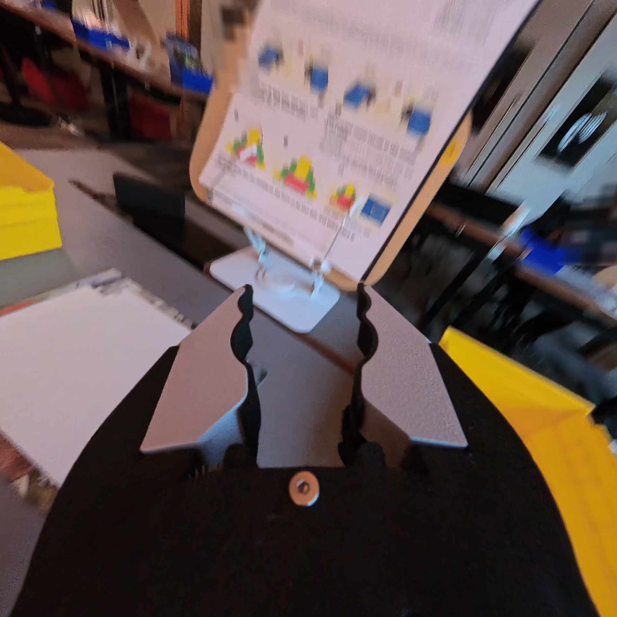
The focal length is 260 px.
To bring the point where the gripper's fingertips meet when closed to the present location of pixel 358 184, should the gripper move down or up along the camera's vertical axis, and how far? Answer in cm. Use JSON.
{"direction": "up", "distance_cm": 13.7}

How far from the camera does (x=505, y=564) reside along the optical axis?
0.041 meters

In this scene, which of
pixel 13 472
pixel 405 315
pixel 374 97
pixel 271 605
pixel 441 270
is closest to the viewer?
pixel 271 605

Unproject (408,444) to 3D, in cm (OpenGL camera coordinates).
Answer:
(2.4, -3.3, -6.2)

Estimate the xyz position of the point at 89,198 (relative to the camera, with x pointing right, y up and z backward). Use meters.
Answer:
(-0.447, 0.225, -0.529)

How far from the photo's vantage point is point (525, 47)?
2.745 meters

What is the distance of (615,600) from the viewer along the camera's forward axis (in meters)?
0.233

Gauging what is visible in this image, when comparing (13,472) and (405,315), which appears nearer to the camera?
(13,472)

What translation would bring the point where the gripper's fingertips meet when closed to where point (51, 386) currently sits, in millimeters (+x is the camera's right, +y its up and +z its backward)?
(-261, -93, -112)

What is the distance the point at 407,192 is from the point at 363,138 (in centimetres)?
8.2

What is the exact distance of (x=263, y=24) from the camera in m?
0.320

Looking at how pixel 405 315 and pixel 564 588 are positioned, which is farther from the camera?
pixel 405 315

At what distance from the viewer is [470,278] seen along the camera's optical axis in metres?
2.866

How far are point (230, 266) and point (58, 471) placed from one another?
0.360 metres

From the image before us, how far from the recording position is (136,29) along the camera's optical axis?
5.857ft

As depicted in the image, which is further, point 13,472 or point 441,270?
point 441,270

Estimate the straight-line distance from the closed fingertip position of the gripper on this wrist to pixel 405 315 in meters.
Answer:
1.899

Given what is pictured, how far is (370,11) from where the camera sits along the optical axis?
0.282 metres

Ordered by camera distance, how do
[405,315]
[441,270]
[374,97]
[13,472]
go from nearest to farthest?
[13,472] → [374,97] → [405,315] → [441,270]

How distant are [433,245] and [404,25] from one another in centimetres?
338.7

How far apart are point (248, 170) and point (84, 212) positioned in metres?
0.365

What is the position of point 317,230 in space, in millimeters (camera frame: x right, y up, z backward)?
(12, 101, -336)

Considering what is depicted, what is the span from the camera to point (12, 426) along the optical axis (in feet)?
0.764

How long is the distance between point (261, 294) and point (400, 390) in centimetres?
41.2

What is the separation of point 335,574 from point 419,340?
0.071 m

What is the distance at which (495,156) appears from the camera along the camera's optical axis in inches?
129.62

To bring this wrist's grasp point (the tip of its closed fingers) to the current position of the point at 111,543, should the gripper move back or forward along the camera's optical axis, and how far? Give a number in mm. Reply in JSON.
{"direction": "back", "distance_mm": 110}
